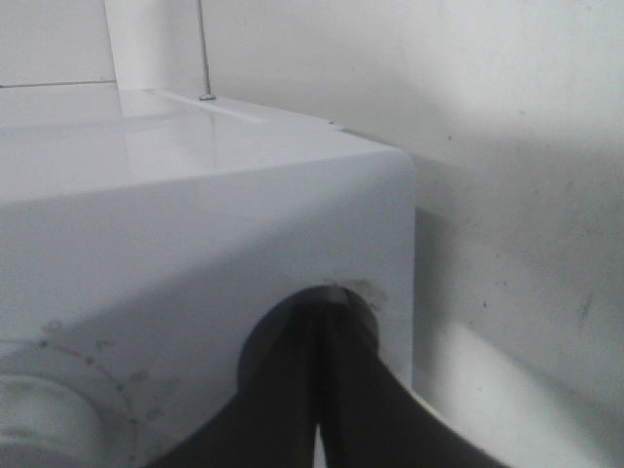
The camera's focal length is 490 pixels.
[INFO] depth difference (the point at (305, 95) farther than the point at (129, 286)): 10.7 cm
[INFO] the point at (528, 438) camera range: 11.7 cm
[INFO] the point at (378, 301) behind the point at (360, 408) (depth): 3.9 cm
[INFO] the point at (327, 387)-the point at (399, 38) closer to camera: the point at (327, 387)
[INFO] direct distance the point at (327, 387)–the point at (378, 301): 2.8 cm
